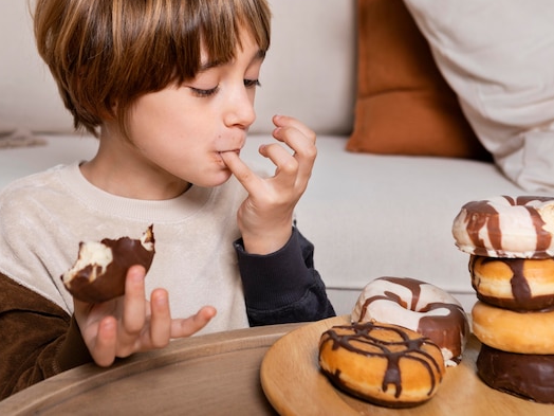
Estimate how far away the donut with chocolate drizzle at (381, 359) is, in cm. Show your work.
Opposite edges: (318, 346), (443, 377)
Actual size ~ 10.2 cm
Size in pixels = sqrt((443 - 318)**2 + (377 - 346)**2) = 129 px
Focal length ~ 770 px
Distance from the camera = focal length * actual size / size in pixels = 770 * 10.2 / 129 = 60.9 cm
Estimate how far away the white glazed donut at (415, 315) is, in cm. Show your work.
Opposite edges: (361, 292), (466, 340)
Actual size ~ 10.9 cm
Size in pixels = sqrt((466 - 361)**2 + (340 - 292)**2) = 115 px
Distance from the camera = focal length * actual size / size in pixels = 770 * 10.9 / 115 = 73.0 cm
